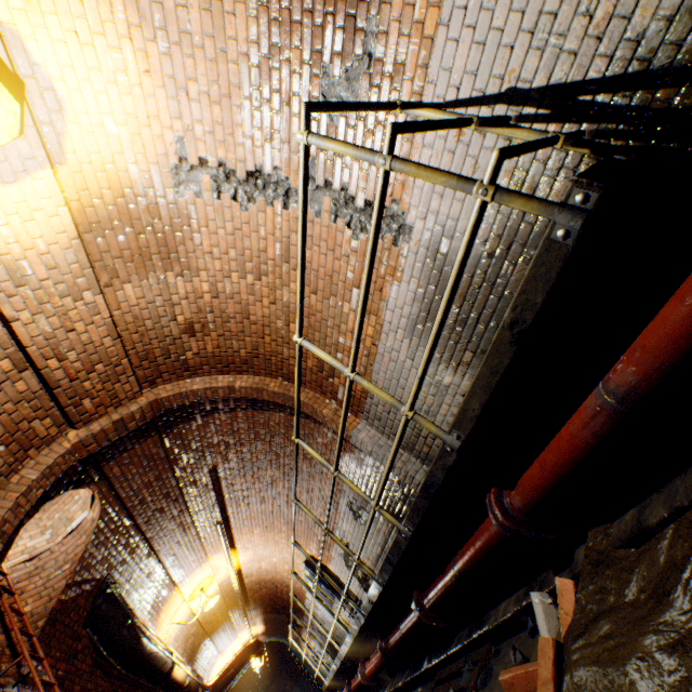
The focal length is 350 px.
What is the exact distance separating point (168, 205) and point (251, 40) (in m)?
1.71

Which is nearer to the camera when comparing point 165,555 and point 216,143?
point 216,143

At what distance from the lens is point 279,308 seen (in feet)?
14.9

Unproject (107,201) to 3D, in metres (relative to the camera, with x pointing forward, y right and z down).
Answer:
(3.42, -2.36, -1.43)

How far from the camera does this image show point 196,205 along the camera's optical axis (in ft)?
12.2

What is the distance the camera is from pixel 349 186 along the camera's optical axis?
10.7ft

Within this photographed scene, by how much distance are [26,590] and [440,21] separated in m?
7.76

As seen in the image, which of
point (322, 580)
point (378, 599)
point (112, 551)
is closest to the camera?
point (378, 599)

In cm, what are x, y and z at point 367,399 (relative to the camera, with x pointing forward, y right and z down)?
(466, 28, 72)

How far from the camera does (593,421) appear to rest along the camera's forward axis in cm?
146

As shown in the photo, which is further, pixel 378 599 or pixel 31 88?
pixel 378 599

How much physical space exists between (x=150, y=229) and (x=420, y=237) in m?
2.86

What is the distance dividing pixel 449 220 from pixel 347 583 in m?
4.26

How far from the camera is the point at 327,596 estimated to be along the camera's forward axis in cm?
908

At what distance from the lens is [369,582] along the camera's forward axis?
7531mm

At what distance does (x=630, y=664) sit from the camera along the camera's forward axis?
1.03 metres

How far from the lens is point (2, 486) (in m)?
3.75

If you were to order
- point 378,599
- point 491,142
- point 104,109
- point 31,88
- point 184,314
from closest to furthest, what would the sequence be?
point 491,142 → point 31,88 → point 104,109 → point 378,599 → point 184,314

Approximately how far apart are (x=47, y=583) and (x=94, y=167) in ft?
18.3

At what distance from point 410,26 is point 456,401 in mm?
3190

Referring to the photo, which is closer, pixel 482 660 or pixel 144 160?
pixel 482 660

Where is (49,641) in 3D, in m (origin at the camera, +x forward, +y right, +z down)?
(4.54, -3.89, 3.88)

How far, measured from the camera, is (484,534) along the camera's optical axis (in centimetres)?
226
